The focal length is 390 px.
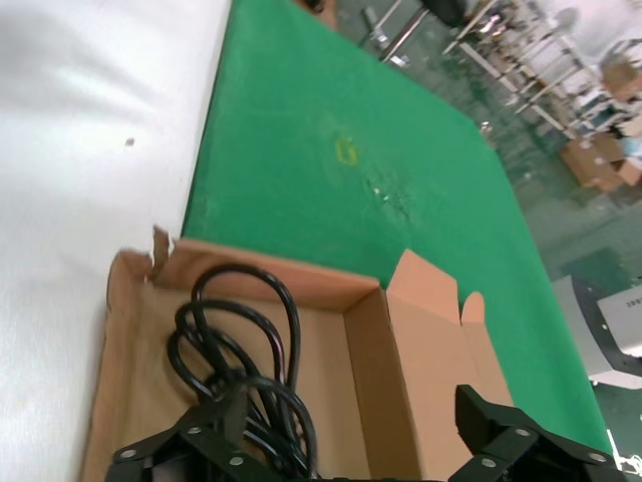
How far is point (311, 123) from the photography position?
49.2 centimetres

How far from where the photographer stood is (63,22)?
35.5 centimetres

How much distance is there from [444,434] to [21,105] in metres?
0.417

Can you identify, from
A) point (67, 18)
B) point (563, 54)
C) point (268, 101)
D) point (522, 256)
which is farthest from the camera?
point (563, 54)

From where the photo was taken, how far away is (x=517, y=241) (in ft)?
2.193

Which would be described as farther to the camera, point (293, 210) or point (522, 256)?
point (522, 256)

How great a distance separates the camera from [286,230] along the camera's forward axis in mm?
378

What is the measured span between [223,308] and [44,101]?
22.2 centimetres

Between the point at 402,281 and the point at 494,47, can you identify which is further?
the point at 494,47

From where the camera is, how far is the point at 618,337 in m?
1.936

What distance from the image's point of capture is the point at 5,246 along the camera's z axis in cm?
24.2

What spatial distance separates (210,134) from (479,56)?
14.700ft

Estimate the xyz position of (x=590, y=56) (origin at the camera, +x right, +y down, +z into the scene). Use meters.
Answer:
(3.002, -2.096, 4.364)

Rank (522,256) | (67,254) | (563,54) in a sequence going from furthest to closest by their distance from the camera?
1. (563,54)
2. (522,256)
3. (67,254)

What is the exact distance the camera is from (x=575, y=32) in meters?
4.176

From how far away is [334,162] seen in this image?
47.9 centimetres

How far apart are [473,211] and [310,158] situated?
31.7cm

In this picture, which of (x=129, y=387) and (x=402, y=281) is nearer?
(x=129, y=387)

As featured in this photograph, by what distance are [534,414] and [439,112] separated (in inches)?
21.52

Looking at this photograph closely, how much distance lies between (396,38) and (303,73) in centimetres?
219.7

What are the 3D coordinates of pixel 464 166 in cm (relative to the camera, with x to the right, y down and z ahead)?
(25.4, -13.8, 70.1)

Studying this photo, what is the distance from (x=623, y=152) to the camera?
4142mm

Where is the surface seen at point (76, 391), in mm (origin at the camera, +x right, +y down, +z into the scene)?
(-143, 86, 226)
